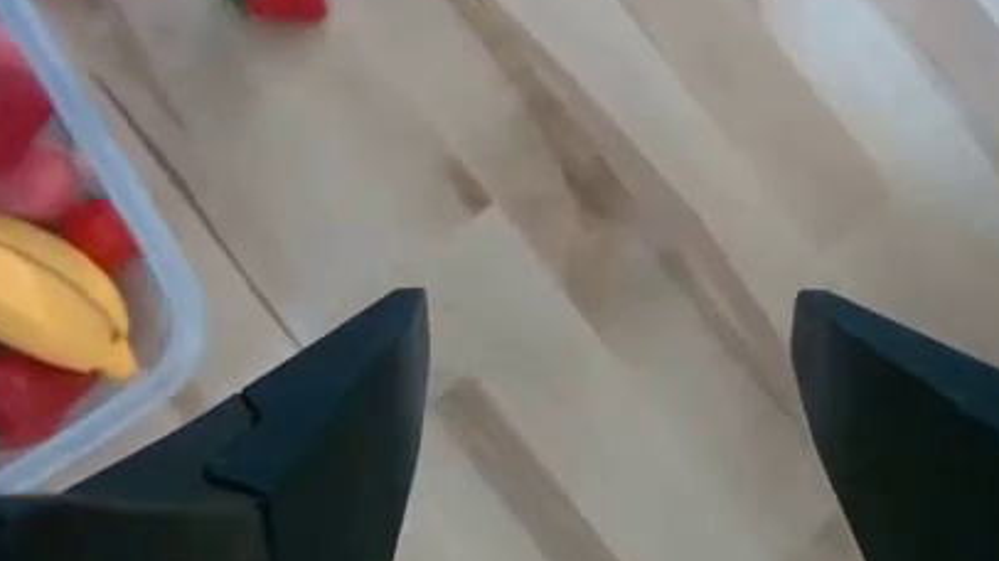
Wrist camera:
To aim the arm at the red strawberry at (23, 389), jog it 170mm left and 85mm down.
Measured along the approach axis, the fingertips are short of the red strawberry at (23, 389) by 106mm.
